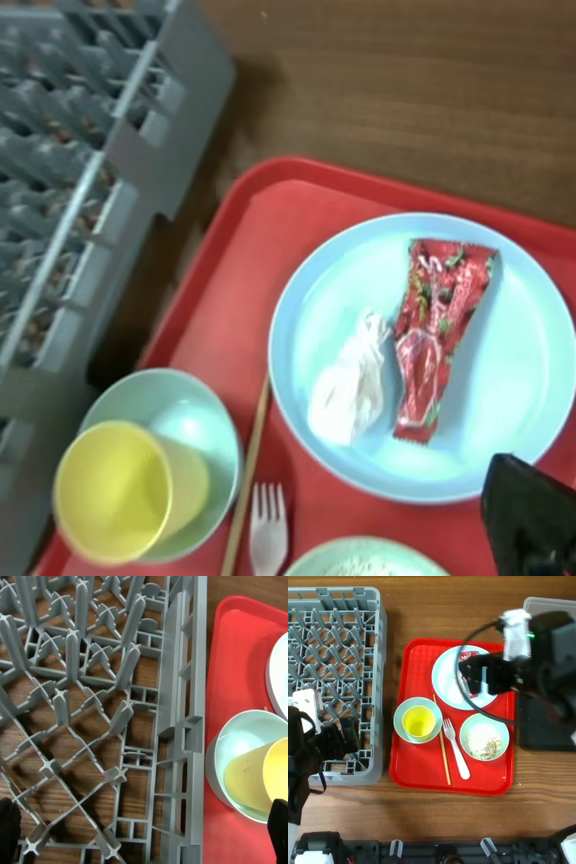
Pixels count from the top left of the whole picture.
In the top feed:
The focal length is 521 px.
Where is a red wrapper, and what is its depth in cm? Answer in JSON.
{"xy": [432, 327], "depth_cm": 33.2}
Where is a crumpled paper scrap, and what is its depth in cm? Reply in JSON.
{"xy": [350, 385], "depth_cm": 34.0}
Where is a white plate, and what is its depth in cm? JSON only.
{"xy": [498, 385], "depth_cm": 31.7}
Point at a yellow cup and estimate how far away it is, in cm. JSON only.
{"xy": [114, 490], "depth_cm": 31.7}
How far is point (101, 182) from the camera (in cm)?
38.2
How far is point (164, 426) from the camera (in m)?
0.38
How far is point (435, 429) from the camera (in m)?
0.32
